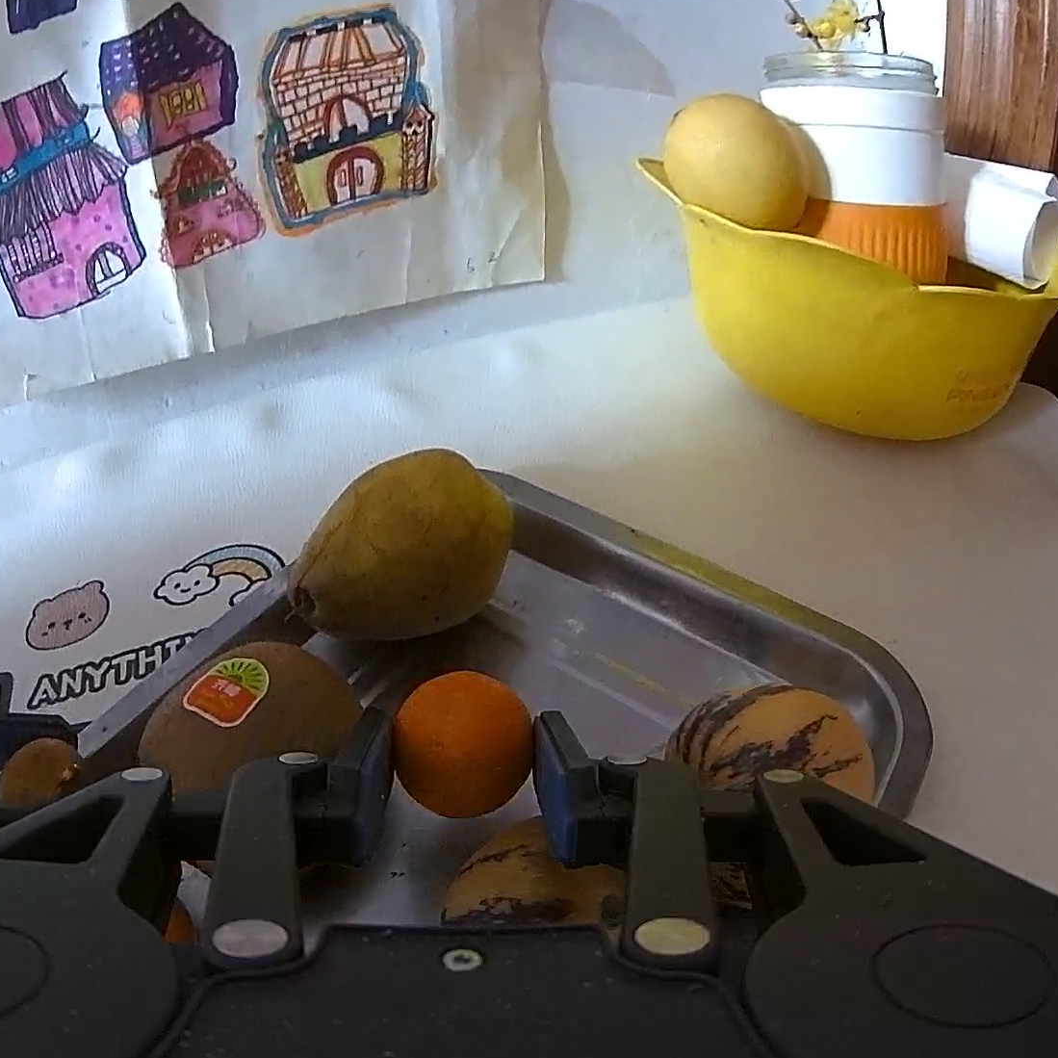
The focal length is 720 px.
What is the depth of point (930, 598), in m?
0.219
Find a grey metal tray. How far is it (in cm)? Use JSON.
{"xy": [606, 626], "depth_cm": 23.0}
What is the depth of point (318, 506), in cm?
28.7
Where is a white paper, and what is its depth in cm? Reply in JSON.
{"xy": [382, 235], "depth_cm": 32.2}
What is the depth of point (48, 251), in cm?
27.4
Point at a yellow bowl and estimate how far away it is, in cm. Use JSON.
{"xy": [826, 330], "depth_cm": 23.6}
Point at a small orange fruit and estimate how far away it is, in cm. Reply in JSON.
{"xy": [462, 730], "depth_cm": 13.9}
